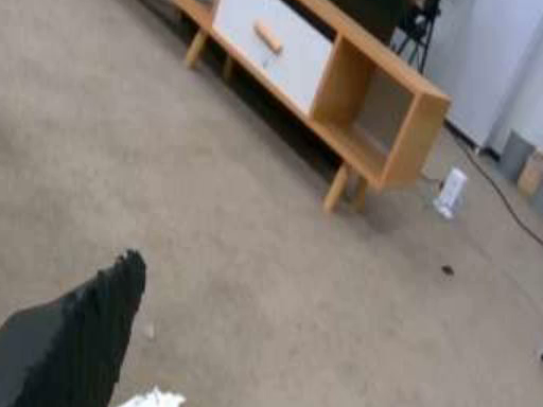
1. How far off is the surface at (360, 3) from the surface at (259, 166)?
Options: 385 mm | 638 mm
638 mm
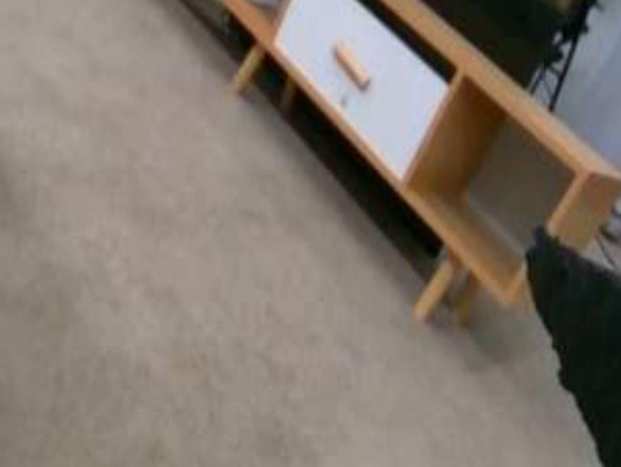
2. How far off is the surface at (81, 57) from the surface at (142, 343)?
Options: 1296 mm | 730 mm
730 mm
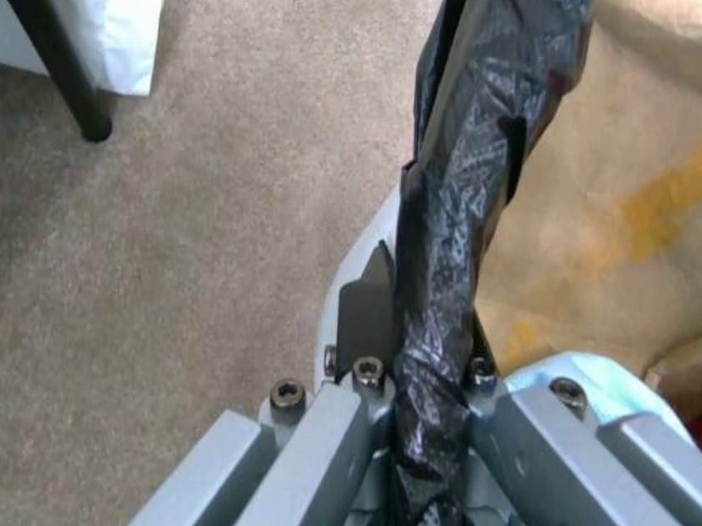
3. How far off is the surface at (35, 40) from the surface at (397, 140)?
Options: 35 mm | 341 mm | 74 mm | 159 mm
341 mm
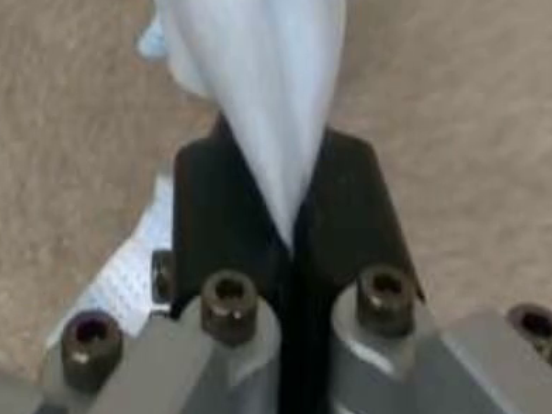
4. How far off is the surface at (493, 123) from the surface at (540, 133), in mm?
14 mm
